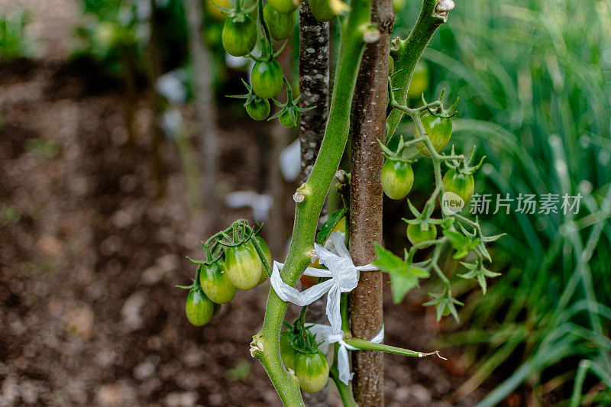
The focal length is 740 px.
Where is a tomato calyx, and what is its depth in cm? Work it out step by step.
Location: (289, 108)
Edges: (286, 77), (288, 127)
Span in the image = √((288 − 286)² + (127 − 77)²) = 50 px
Actual span ≈ 3.4 cm
Distance from the camera = focal length × actual span / span in the image = 740 × 3.4 / 50 = 50.3 cm
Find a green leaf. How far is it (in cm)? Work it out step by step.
Location: (399, 272)
Edges: (375, 245), (412, 287)
Span in the image = √((412 − 375)² + (287 − 245)²) = 56 px
Actual span ≈ 3.2 cm
Distance from the camera = focal length × actual span / span in the image = 740 × 3.2 / 56 = 42.3 cm
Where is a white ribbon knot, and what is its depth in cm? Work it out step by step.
Location: (332, 286)
Edges: (286, 302), (350, 260)
Span in the image = √((350 − 286)² + (302 − 260)²) = 77 px
Actual span ≈ 5.4 cm
Distance from the camera = focal length × actual span / span in the image = 740 × 5.4 / 77 = 51.9 cm
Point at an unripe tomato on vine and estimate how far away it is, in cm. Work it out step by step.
Location: (243, 266)
Edges: (238, 246), (249, 289)
Span in the image = √((249 − 238)² + (289 − 246)²) = 44 px
Actual span ≈ 3.0 cm
Distance from the camera = focal length × actual span / span in the image = 740 × 3.0 / 44 = 50.5 cm
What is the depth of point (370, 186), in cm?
51.4
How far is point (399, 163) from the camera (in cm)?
46.9
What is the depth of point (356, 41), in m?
0.434
